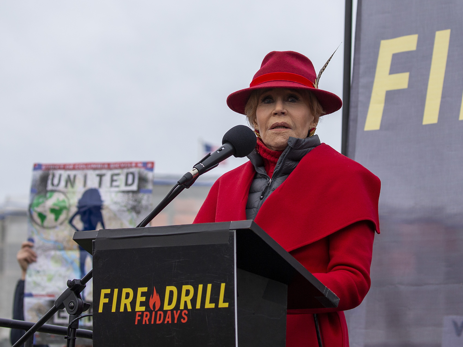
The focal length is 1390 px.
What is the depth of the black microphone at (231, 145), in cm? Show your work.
Edge pixels: (187, 188), (248, 127)
Actual size across the view ≈ 18.1 cm
Size in pixels = √((248 - 187)² + (188 - 127)²) = 86 px
Depth = focal length × actual size / size in pixels = 1390 × 18.1 / 86 = 292.5 cm
